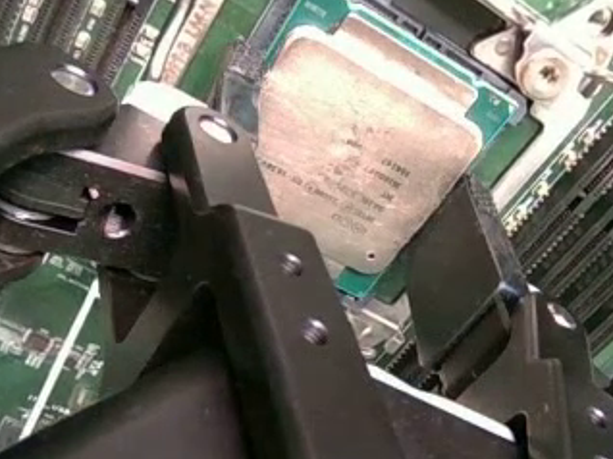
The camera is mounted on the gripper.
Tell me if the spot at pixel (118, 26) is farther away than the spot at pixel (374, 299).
no
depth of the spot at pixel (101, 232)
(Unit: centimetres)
~11.1 cm
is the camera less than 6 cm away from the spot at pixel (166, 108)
no
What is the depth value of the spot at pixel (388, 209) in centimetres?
~15.5 cm
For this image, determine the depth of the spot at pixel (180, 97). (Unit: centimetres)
~13.6 cm
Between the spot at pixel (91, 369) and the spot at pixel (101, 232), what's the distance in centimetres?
~8.7 cm
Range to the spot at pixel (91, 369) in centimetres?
~18.7 cm
